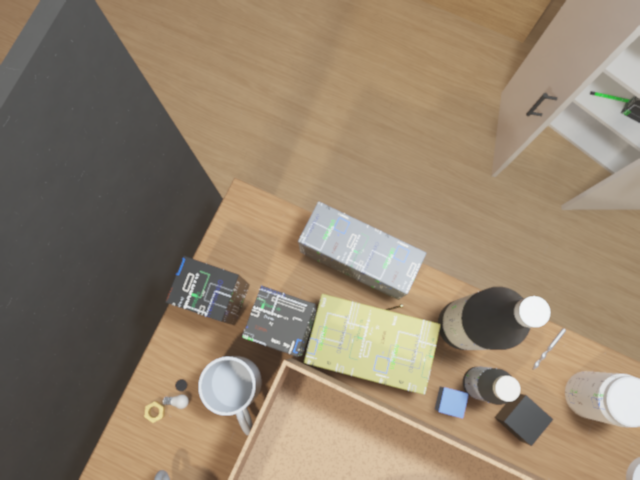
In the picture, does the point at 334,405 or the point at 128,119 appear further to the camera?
the point at 334,405

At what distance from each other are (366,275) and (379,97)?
1.168 m

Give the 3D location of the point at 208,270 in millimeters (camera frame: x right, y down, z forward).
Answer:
(-148, 41, 769)

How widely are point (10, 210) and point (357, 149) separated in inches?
53.58

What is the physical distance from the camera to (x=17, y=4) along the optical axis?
1912 mm

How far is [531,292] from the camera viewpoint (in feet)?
5.680

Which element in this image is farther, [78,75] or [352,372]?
[352,372]

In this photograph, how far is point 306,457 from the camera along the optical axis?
83.8cm

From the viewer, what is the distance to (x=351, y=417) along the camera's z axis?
2.783ft

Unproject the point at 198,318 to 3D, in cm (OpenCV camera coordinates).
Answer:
(-18.5, 11.9, 87.9)

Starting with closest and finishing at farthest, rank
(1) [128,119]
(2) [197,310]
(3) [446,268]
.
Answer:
1. (1) [128,119]
2. (2) [197,310]
3. (3) [446,268]

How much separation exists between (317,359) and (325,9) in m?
1.441

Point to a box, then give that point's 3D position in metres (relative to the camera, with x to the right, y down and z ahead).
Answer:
(360, 251), at (0.056, 0.016, 0.800)

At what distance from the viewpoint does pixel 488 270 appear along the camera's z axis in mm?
1744

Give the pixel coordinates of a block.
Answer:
[524, 419]

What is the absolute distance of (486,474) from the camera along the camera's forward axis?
833mm

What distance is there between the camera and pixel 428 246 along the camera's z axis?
1.758 m

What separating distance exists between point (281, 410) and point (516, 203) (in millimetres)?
1201

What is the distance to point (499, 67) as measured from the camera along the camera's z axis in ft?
6.127
